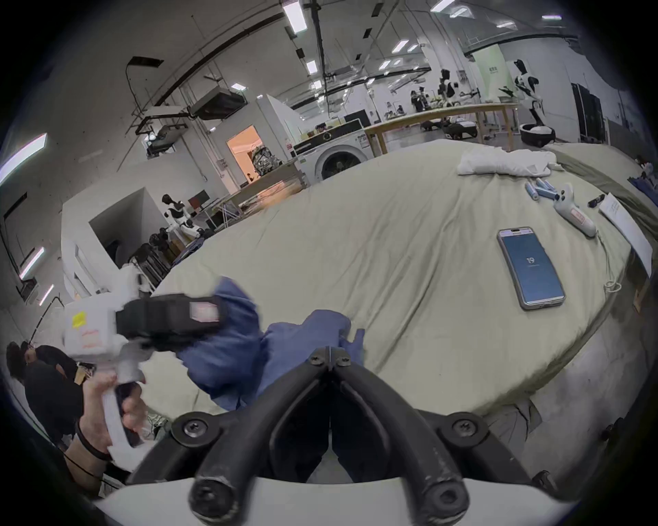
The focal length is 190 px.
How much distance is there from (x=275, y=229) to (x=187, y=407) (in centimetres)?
62.4

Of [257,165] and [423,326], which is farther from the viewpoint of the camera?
[257,165]

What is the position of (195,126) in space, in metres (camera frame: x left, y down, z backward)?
(4.272, -4.381, -4.219)

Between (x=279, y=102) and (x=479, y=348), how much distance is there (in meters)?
8.140

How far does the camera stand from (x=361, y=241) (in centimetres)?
41.2

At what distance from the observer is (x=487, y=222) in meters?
0.280

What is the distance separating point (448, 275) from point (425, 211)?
197 millimetres

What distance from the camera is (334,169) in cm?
154.6

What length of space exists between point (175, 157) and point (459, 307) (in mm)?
7351

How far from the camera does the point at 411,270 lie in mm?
292

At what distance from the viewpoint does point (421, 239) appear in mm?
333

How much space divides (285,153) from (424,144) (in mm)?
5919

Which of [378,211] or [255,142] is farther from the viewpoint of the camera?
[255,142]

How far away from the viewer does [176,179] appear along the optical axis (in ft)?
14.213

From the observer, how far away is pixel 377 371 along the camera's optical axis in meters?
0.202

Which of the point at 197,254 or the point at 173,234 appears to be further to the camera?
the point at 173,234

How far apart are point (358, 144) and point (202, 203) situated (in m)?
5.380

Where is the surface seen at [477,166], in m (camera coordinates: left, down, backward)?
(-0.427, -0.277, -0.405)

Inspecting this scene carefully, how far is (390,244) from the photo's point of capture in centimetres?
36.2

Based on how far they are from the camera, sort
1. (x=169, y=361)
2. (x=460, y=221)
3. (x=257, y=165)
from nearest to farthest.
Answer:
(x=460, y=221)
(x=169, y=361)
(x=257, y=165)

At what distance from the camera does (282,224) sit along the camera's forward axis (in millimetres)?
717

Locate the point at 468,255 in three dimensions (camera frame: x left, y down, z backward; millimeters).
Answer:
(-220, -11, -255)

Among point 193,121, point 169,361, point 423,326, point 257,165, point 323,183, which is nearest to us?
point 423,326
